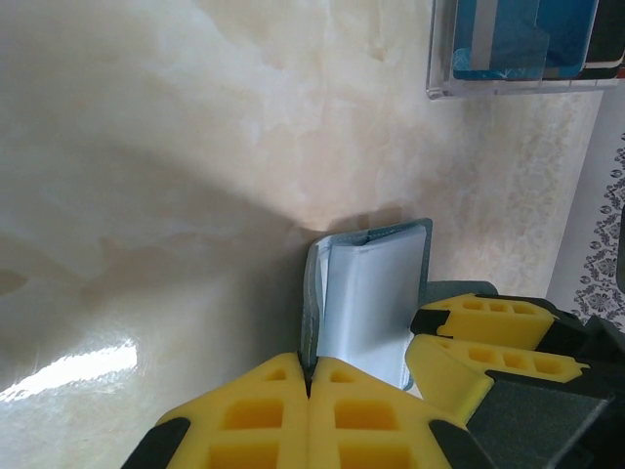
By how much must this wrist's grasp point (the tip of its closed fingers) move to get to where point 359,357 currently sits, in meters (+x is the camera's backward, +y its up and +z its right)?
(-0.078, -0.019, 0.023)

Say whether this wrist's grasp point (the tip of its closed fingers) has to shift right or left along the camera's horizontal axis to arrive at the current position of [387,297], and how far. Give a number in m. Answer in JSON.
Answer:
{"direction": "right", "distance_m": 0.037}

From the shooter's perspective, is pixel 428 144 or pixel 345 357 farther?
pixel 428 144

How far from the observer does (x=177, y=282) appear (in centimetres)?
10.9

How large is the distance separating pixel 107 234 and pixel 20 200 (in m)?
0.019

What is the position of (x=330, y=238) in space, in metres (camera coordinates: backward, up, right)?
(-0.154, 0.000, 0.010)

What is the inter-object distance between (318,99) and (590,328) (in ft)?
0.547

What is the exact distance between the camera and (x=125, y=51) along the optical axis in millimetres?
86

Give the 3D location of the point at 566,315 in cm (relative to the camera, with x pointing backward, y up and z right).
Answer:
(-19.1, -3.9, 13.1)

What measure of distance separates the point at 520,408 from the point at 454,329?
0.193 ft

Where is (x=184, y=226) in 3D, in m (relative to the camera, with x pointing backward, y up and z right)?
(-0.107, 0.003, -0.034)

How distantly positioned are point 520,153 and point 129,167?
0.342 metres

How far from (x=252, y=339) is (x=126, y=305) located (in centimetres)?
5.1

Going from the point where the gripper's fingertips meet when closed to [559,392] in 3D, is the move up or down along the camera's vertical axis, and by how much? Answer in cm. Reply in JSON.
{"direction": "down", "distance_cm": 1.9}

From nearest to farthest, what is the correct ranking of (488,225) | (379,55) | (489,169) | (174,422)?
(174,422) < (379,55) < (489,169) < (488,225)

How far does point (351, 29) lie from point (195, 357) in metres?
0.125

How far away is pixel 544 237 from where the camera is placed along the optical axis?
0.510 metres

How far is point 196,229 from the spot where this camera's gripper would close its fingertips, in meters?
0.052

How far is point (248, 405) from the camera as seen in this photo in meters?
0.070

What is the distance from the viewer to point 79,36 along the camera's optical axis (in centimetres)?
7.9

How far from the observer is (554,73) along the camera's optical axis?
0.565 feet

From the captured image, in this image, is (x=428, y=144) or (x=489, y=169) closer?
(x=428, y=144)

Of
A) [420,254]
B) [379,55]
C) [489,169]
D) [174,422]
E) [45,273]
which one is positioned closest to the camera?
[174,422]

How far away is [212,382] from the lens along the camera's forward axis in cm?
12.8

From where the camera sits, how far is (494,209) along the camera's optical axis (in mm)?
315

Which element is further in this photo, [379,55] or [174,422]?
[379,55]

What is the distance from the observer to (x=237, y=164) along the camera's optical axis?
4.55 inches
